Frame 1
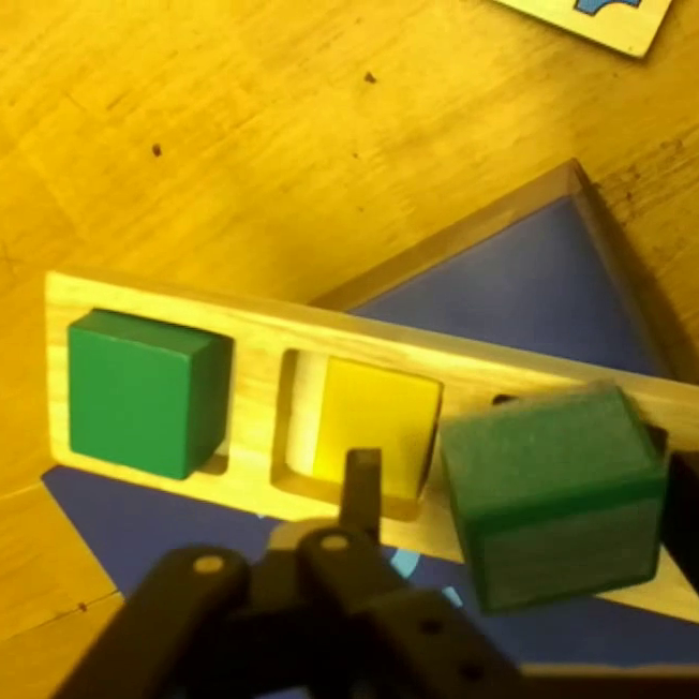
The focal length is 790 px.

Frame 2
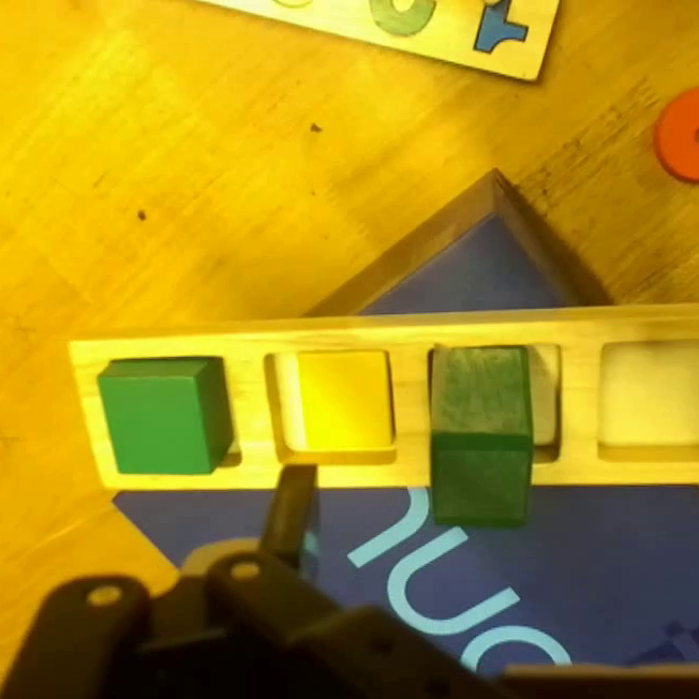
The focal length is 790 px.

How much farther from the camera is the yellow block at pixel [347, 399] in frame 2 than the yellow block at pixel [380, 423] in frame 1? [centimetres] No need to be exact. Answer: 4 cm
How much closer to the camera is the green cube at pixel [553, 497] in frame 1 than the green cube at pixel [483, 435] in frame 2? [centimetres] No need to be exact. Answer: 5 cm
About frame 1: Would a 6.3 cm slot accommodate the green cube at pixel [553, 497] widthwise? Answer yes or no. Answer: Yes
